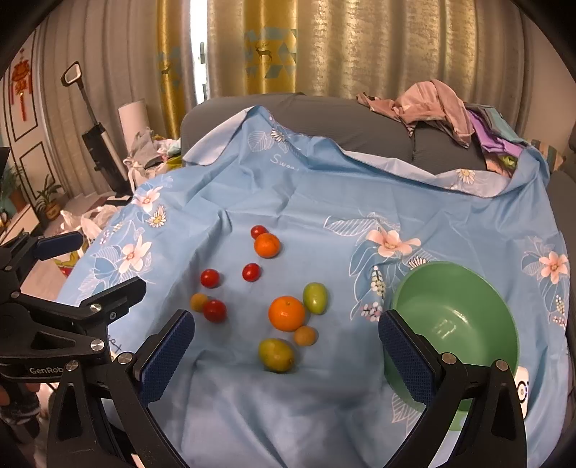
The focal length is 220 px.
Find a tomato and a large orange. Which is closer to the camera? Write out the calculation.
Tomato: pixel (211, 277), depth: about 30.8 cm
Large orange: pixel (287, 314), depth: about 25.1 cm
Compare the depths: 25.1 < 30.8
Closer: large orange
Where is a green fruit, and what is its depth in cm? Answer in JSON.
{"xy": [274, 353], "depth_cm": 21.8}
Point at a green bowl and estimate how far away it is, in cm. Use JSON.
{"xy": [449, 304], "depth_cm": 26.4}
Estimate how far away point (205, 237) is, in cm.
35.5
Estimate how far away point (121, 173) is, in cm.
107.6
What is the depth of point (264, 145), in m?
0.59
